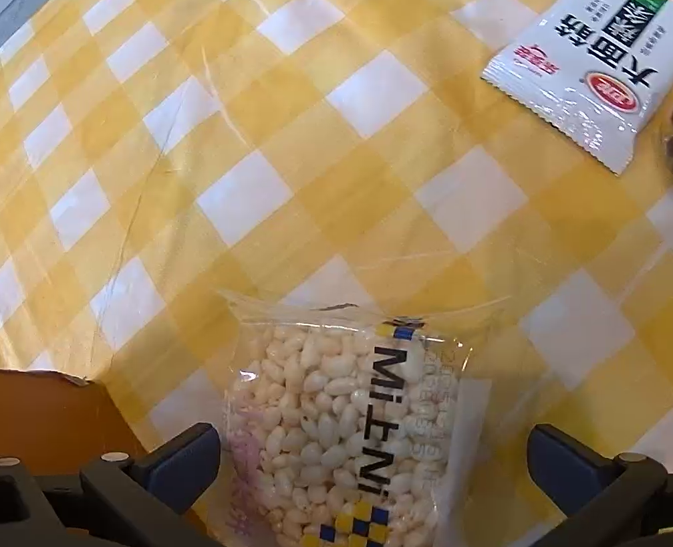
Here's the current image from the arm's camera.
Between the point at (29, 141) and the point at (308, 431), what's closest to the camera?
The point at (308, 431) is the nearer one.
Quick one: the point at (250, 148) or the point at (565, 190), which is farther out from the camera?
It's the point at (250, 148).
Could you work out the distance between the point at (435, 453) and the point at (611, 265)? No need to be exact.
About 85 millimetres.
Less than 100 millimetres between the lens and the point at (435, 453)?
no
